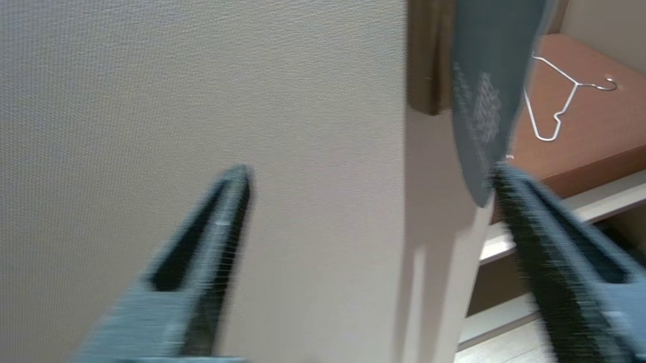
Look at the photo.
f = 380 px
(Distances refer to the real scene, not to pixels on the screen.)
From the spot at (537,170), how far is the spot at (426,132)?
47.8 cm.

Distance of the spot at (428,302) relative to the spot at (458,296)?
4.9 cm.

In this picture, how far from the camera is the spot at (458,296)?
47.1 cm.

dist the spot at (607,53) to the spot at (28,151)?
109.6 cm.

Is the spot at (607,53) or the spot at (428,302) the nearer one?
The spot at (428,302).

